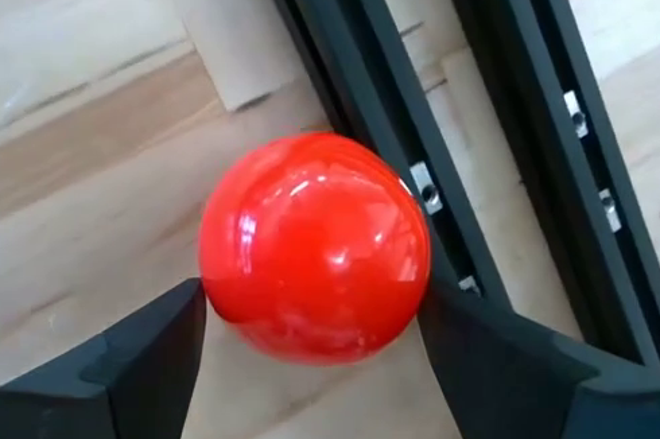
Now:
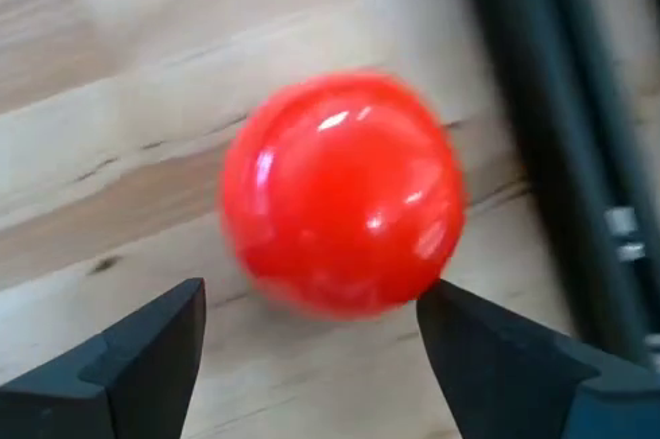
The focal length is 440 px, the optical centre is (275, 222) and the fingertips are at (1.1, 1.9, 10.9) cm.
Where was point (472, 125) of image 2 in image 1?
[283, 94]
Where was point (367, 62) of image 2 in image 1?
[165, 39]
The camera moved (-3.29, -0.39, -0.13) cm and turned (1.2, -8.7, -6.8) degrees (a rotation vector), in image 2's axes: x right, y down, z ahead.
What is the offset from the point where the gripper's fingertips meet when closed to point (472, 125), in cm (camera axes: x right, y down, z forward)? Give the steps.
Same point in image 1: (283, 94)
Lens distortion: small
With the camera's turn undone = (283, 94) rotated by (-1.2, 8.7, 6.8) degrees = (365, 108)
Parallax in x = 365 − 472 = -107 px
Pixels from centre = 365 − 275 = 90 px
Depth = (focal length × move right − pixels from centre × move ahead) ÷ parallax = (440 × (-3.29) − 90 × (-0.13)) ÷ (-107) = (-1447.6 − (-11.7)) ÷ (-107) = -1435.9 ÷ (-107) = 13.4 cm
Right of the camera = (x − centre x) × depth ÷ focal length = (472 − 275) × 13.4 ÷ 440 = 6.0 cm
Down from the camera = (y − centre y) × depth ÷ focal length = (125 − 222) × 13.4 ÷ 440 = -3.0 cm
From the fingertips = (right, down, depth) − fingertips = (6.0, -3.0, 13.4) − (1.1, 1.9, 10.9) = (4.9, -4.9, 2.5) cm
If I closed now, would that point be between the fingertips? no
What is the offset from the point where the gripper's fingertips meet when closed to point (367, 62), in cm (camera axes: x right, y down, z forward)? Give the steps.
Same point in image 1: (165, 39)
Lens distortion: small
With the camera's turn undone = (165, 39) rotated by (-1.2, 8.7, 6.8) degrees = (255, 46)
Parallax in x = 255 − 367 = -112 px
Pixels from centre = 255 − 275 = -20 px
Depth = (focal length × move right − pixels from centre × move ahead) ÷ parallax = (440 × (-3.29) − (-20) × (-0.13)) ÷ (-112) = (-1447.6 − 2.6) ÷ (-112) = -1450.2 ÷ (-112) = 12.9 cm
Right of the camera = (x − centre x) × depth ÷ focal length = (367 − 275) × 12.9 ÷ 440 = 2.7 cm
Down from the camera = (y − centre y) × depth ÷ focal length = (62 − 222) × 12.9 ÷ 440 = -4.7 cm
From the fingertips = (right, down, depth) − fingertips = (2.7, -4.7, 12.9) − (1.1, 1.9, 10.9) = (1.6, -6.6, 2.0) cm
If I closed now, would that point be between the fingertips? no
